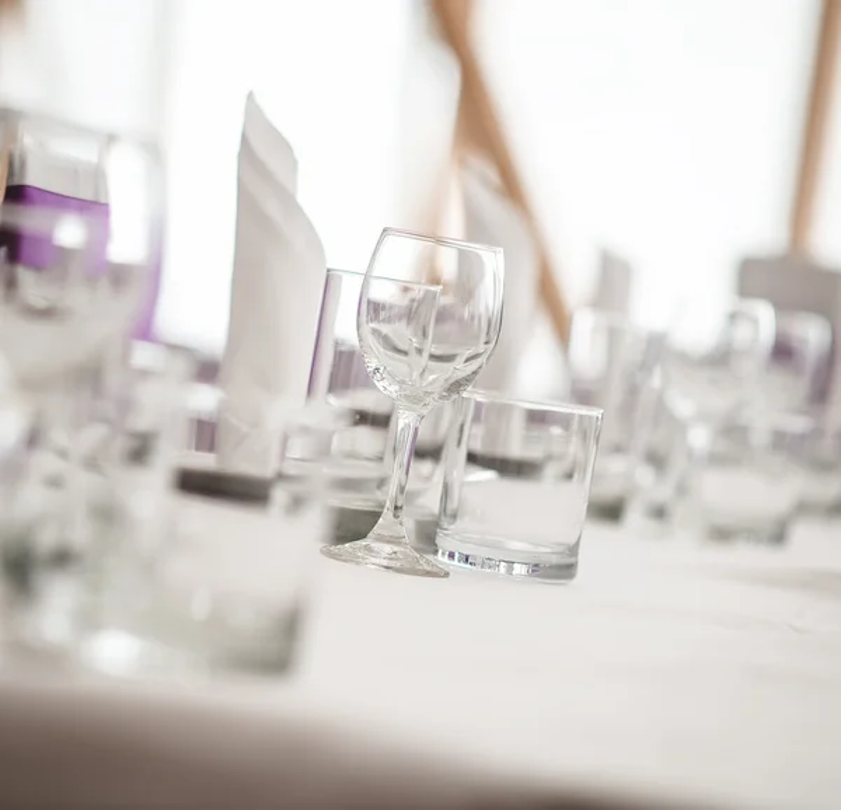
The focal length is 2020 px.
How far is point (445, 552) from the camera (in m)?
0.993
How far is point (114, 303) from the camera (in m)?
0.791
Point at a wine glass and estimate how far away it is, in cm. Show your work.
Position in the image: (422, 358)
Edge pixels: (383, 568), (442, 240)
Size in the image = sqrt((442 - 383)^2 + (568 - 240)^2) = 333 px
Physical size: about 15.6 cm
Distance = focal length * physical size / size in the image = 2020 * 15.6 / 333 = 94.6 cm
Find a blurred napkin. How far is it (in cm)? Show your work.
Position in the image: (268, 299)
Edge pixels: (251, 94), (257, 472)
Size in the image = sqrt((257 - 251)^2 + (472 - 94)^2) = 378 px
Physical size: about 19.1 cm
Distance = focal length * physical size / size in the image = 2020 * 19.1 / 378 = 102.1 cm
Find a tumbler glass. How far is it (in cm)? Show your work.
Position in the image: (517, 486)
Edge pixels: (502, 573), (533, 402)
Size in the image = sqrt((533 - 502)^2 + (573 - 402)^2) = 174 px
Physical size: about 8.6 cm
Distance = focal length * physical size / size in the image = 2020 * 8.6 / 174 = 99.8 cm
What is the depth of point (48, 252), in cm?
79.2
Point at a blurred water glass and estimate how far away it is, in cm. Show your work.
Position in the image: (229, 571)
Edge pixels: (145, 671), (344, 425)
Size in the image = sqrt((344 - 145)^2 + (671 - 425)^2) = 316 px
Physical size: about 11.2 cm
Distance = focal length * physical size / size in the image = 2020 * 11.2 / 316 = 71.6 cm
